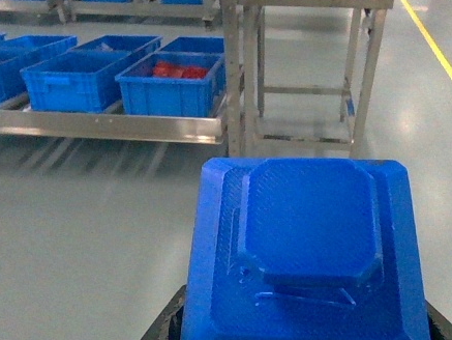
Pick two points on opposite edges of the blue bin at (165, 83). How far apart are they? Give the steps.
Physical size ≈ 40.2 cm
Endpoints: (119, 82), (219, 86)
Size in pixels = sqrt((219 - 119)^2 + (86 - 82)^2) = 100 px
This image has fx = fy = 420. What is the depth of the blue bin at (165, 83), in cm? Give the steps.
Depth = focal length * physical size / size in pixels = 420 * 40.2 / 100 = 168.8 cm
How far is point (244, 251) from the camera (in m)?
0.07
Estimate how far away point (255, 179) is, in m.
0.08
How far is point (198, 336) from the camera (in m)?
0.07
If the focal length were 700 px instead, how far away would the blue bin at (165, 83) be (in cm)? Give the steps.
Depth = focal length * physical size / size in pixels = 700 * 40.2 / 100 = 281.4 cm
